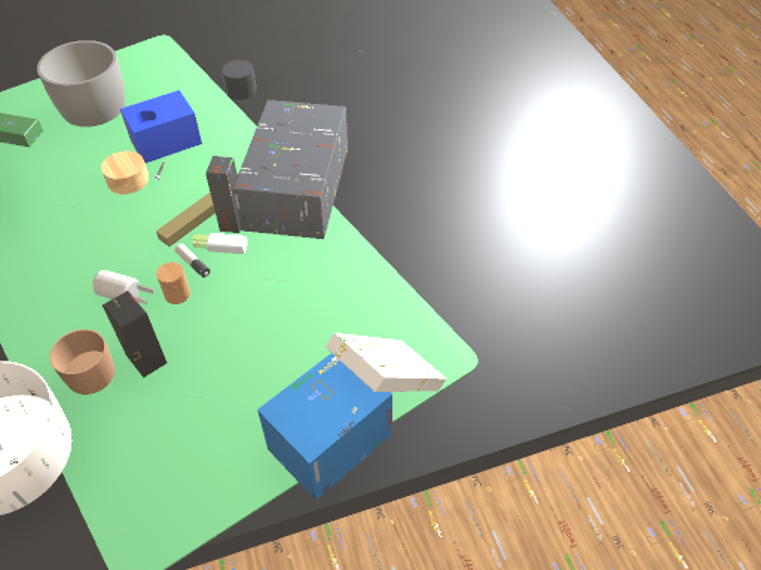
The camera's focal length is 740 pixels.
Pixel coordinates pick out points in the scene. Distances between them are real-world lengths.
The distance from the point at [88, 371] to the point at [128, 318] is 60 millimetres.
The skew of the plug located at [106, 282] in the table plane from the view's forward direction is 71 degrees.
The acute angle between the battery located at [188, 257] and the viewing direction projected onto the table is 44 degrees.
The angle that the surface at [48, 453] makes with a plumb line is 2 degrees.
